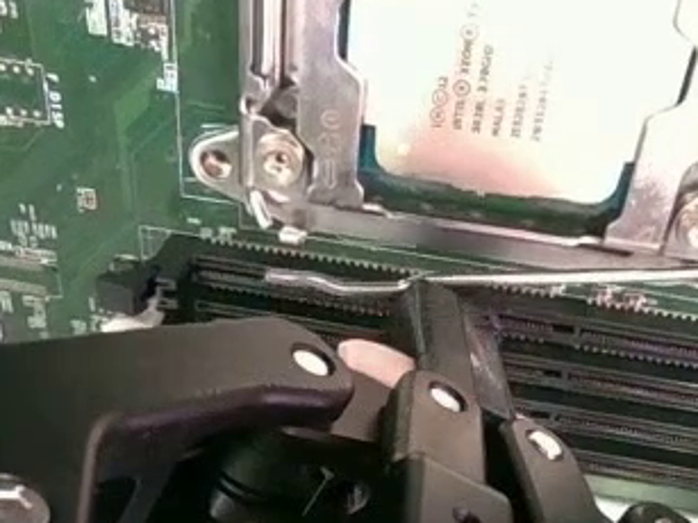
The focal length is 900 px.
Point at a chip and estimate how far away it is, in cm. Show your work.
Location: (519, 71)
Edges: (352, 23), (686, 59)
Span in pixels = sqrt((686 - 352)^2 + (59 - 23)^2) = 336 px
Real span: about 4.9 cm
Depth = focal length * real span / span in pixels = 900 * 4.9 / 336 = 13.1 cm
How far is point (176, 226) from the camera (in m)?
0.169
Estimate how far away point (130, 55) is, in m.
0.149
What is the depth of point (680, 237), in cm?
14.7
